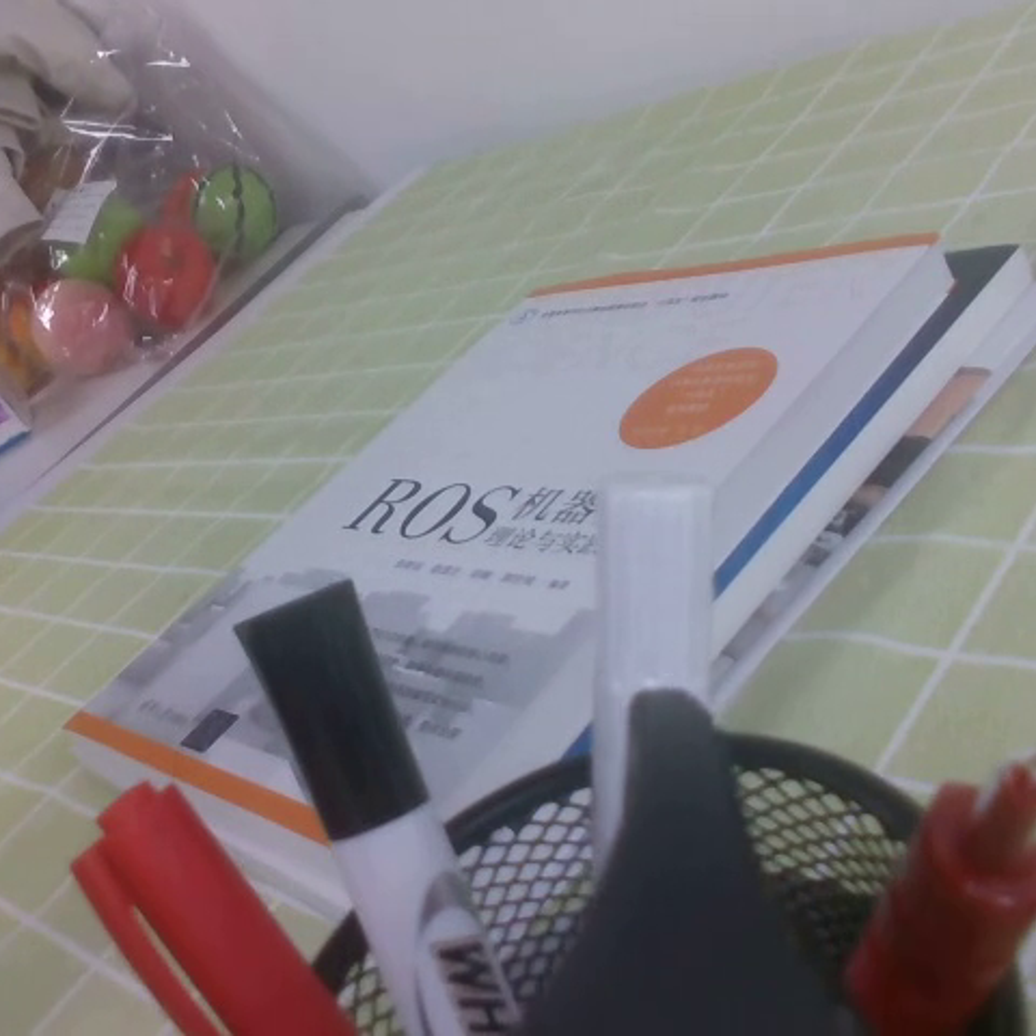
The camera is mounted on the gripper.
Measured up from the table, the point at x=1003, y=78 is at 0.0 inches.
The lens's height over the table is 8.3 inches.
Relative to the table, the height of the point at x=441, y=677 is 1.4 inches.
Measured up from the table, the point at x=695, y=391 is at 1.4 inches.
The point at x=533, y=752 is 1.2 inches above the table.
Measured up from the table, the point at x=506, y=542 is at 1.4 inches.
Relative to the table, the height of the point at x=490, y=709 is 1.4 inches.
